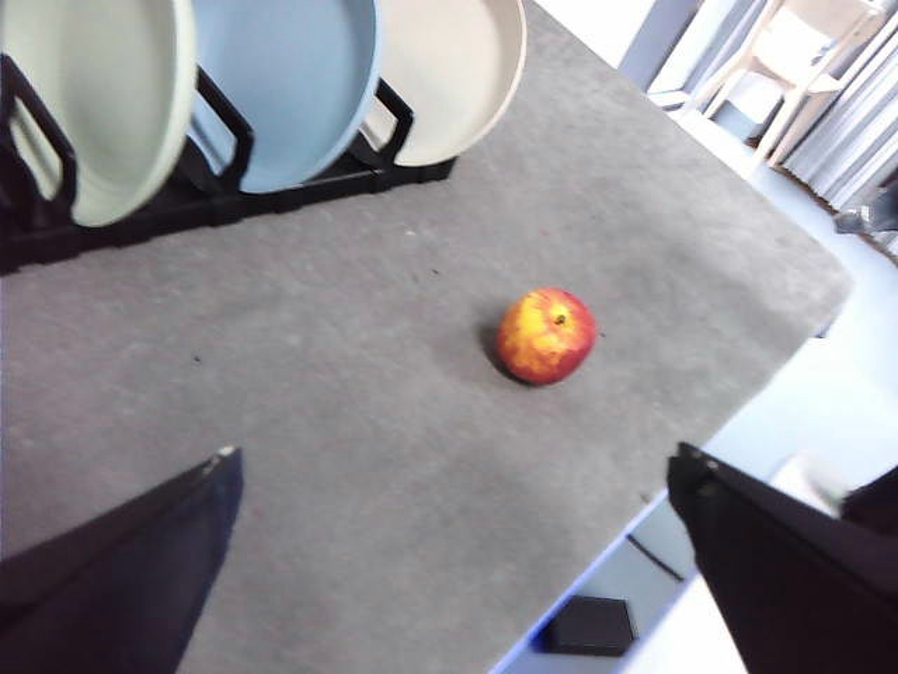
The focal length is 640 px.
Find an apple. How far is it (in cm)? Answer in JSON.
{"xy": [546, 336], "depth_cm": 46.4}
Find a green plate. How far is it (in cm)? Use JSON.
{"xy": [98, 98], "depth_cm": 41.9}
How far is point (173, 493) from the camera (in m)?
0.11
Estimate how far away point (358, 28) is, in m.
0.45
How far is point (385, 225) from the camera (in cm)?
56.2
